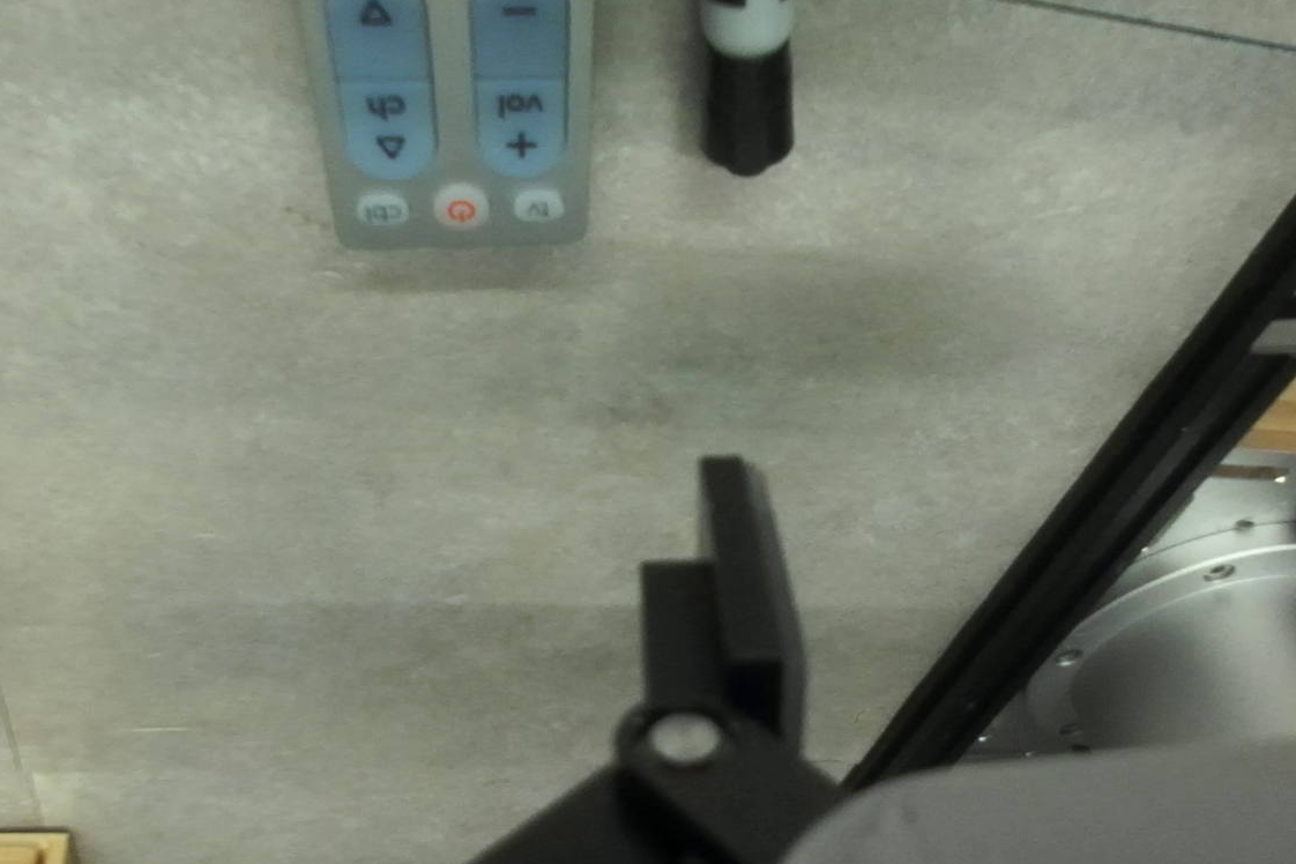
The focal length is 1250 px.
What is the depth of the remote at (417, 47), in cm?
20.1
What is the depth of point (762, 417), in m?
0.315
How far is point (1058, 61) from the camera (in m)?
0.244
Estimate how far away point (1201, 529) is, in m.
0.391
